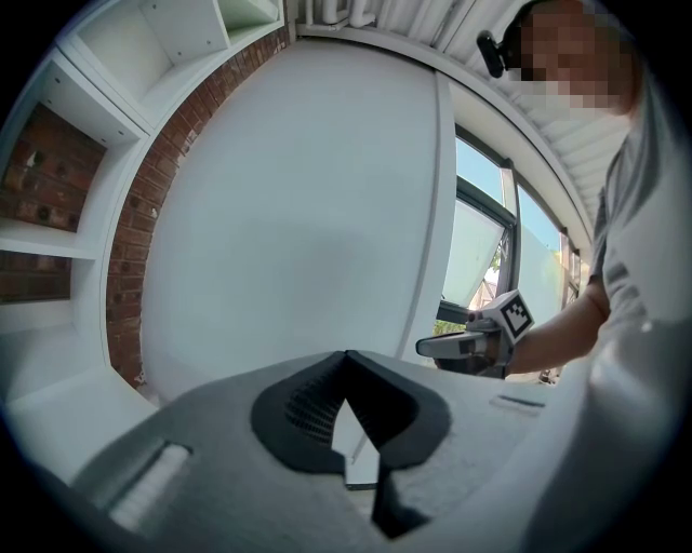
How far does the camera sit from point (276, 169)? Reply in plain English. 19.2 inches from the camera.
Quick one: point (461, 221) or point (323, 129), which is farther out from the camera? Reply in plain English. The more distant is point (461, 221).
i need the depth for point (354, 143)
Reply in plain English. Approximately 20.7 inches.
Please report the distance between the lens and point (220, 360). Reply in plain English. It's about 17.8 inches away.
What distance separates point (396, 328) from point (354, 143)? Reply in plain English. About 27.7 inches.
